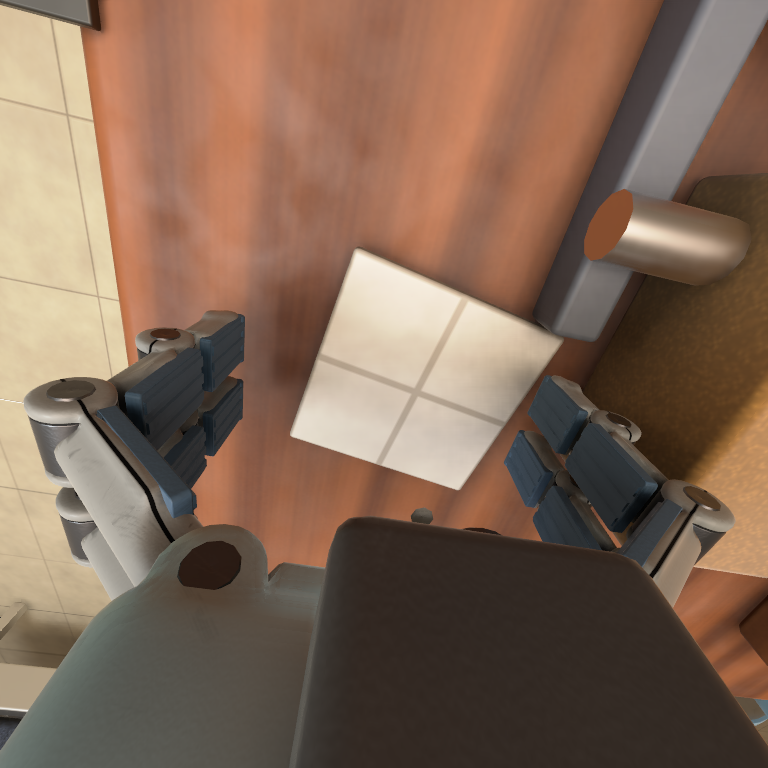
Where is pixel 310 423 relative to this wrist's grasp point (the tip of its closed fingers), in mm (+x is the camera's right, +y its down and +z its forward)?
(-39, 15, 28)

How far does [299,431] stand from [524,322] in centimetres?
11.9

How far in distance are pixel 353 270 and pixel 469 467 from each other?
0.389 feet

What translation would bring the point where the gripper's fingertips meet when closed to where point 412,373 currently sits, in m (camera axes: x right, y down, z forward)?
(0.011, -0.010, 0.014)

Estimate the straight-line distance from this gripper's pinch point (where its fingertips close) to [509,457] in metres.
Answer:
0.063

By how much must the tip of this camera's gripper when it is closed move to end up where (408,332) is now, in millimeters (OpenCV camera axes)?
(9, -28, 5)

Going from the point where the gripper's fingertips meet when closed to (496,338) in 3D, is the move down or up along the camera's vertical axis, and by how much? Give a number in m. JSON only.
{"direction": "up", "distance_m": 0.025}

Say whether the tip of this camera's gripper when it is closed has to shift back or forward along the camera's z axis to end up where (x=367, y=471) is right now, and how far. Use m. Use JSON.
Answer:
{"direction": "forward", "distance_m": 0.053}

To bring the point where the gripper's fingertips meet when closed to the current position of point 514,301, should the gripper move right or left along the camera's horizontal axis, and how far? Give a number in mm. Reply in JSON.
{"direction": "right", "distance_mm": 56}

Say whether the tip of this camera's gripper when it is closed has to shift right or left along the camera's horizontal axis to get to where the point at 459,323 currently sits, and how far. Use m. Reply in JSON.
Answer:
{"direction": "right", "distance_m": 0.031}

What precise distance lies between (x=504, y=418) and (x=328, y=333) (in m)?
0.095

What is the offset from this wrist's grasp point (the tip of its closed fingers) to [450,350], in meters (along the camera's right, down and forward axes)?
(0.028, -0.020, 0.009)

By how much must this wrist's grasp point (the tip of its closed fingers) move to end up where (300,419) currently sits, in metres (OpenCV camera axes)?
(-0.044, 0.013, 0.027)

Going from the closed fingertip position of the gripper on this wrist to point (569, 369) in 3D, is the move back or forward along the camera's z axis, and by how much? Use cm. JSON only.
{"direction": "forward", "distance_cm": 2.2}

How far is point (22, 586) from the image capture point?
1547 mm

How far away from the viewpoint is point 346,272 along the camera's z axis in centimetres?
14.4

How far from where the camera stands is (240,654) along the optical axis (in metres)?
0.039

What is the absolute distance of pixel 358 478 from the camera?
0.673ft

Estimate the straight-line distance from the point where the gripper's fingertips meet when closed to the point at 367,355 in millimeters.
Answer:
23

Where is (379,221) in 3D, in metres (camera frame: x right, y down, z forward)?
(-0.002, -0.065, 0.141)
